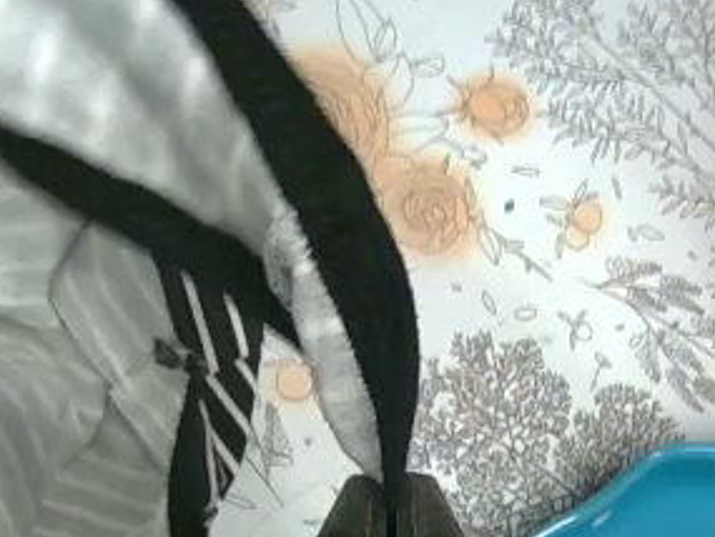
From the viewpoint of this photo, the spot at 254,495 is 28.7 cm away.
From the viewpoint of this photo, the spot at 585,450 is 30.4 cm away.
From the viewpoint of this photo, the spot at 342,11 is 31.0 cm away.
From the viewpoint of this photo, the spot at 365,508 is 12.1 cm away.
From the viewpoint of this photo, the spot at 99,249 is 25.0 cm away.
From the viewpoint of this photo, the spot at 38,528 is 24.4 cm away.
